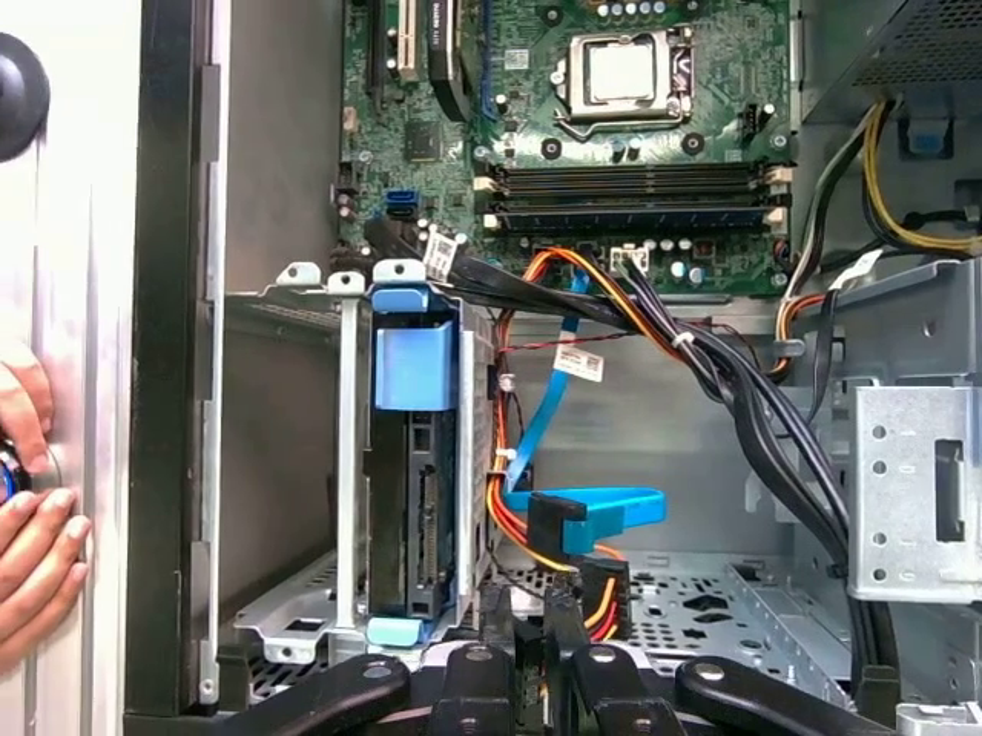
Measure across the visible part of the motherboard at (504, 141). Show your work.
True span ~ 24.3 cm
Opposite edges: (342, 138), (792, 149)
Span in pixels = sqrt((792 - 342)**2 + (149 - 138)**2) = 450 px
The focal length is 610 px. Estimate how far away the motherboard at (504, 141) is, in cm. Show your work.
Depth = focal length * true span / span in pixels = 610 * 24.3 / 450 = 32.9 cm
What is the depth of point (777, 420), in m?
0.247
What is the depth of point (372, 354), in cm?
19.9
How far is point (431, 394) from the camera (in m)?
0.193
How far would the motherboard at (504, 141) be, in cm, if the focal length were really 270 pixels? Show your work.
Depth = focal length * true span / span in pixels = 270 * 24.3 / 450 = 14.6 cm
